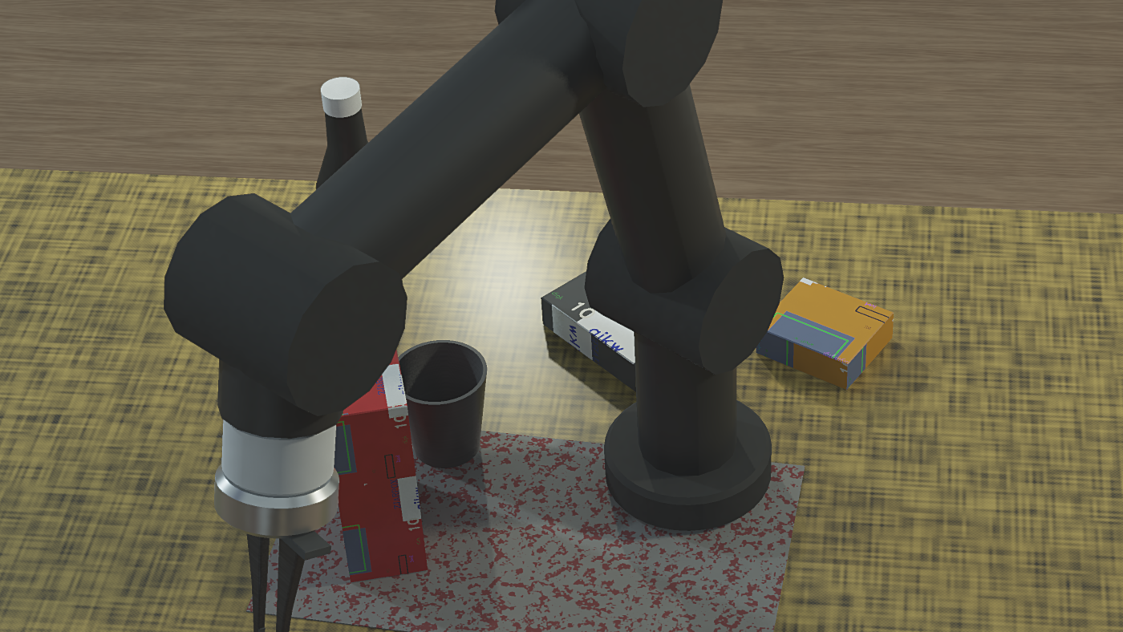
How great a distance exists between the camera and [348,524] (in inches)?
66.92

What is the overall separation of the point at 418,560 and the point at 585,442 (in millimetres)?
182

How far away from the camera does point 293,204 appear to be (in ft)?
6.876

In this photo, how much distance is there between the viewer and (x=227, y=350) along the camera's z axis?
135.1 cm

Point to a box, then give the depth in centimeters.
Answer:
(826, 333), 188.4 centimeters

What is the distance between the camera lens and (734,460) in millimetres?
1767

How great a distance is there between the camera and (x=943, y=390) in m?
1.868

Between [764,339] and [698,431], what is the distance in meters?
0.192

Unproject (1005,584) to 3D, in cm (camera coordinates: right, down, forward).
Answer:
(32.2, 19.5, 170.7)

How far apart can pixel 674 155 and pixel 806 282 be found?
0.425 metres

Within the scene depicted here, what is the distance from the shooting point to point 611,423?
1.858 metres

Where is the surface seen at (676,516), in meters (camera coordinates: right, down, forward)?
(0.086, 0.149, 1.748)

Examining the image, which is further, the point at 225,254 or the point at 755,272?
the point at 755,272

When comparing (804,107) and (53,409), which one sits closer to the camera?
(53,409)

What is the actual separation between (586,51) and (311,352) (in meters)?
0.257

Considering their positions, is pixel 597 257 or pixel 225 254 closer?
pixel 225 254

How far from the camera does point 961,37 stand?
3.410m

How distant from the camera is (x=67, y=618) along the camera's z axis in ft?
5.667
